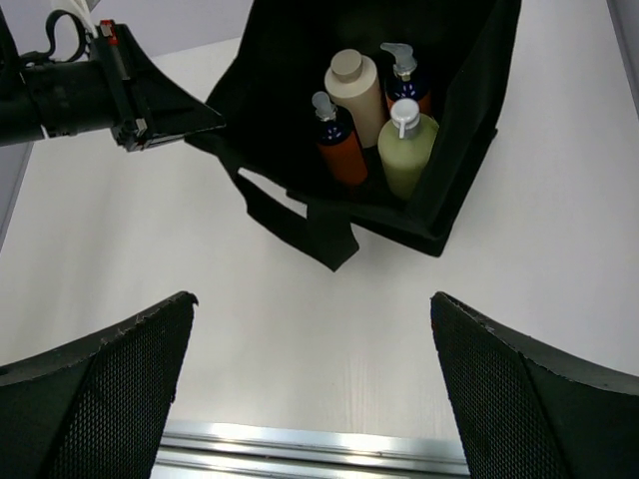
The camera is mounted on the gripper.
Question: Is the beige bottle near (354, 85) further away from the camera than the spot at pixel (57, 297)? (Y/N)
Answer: N

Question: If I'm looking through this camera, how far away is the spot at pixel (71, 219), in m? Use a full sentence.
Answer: From where the picture was taken, the spot at pixel (71, 219) is about 0.742 m away.

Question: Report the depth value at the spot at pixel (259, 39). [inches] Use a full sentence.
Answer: In camera coordinates, the spot at pixel (259, 39) has a depth of 15.6 in.

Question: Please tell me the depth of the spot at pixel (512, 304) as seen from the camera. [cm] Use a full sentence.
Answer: From the lens, the spot at pixel (512, 304) is about 48.1 cm away.

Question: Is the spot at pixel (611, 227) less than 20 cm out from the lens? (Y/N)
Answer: N

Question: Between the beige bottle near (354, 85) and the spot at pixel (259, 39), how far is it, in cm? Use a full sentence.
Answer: The actual distance between the spot at pixel (259, 39) and the beige bottle near (354, 85) is close to 14.3 cm.

